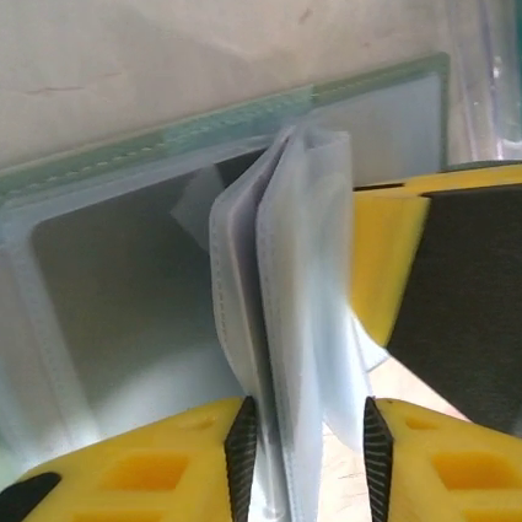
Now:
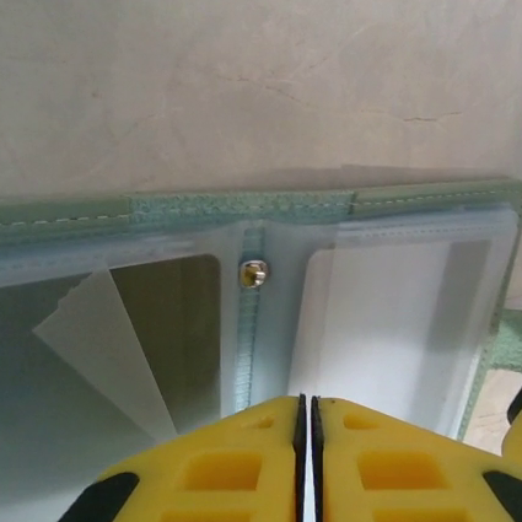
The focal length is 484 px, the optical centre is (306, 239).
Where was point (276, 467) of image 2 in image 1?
on the gripper
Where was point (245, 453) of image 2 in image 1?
on the gripper
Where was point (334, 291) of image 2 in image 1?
out of view
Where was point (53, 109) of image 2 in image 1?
out of view
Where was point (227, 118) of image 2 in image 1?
out of view
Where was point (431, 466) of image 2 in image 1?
on the gripper
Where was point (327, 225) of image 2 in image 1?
out of view
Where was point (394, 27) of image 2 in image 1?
out of view
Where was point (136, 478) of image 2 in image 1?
on the gripper
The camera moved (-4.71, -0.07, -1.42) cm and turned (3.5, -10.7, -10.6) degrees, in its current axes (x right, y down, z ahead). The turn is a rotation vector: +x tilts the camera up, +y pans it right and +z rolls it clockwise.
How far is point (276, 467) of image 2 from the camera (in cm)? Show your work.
Match in image 1: it moves with the camera, so can't triangulate
Estimated depth ≈ 6.4 cm
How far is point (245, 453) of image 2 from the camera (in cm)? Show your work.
Match in image 1: it moves with the camera, so can't triangulate
Estimated depth ≈ 6.9 cm
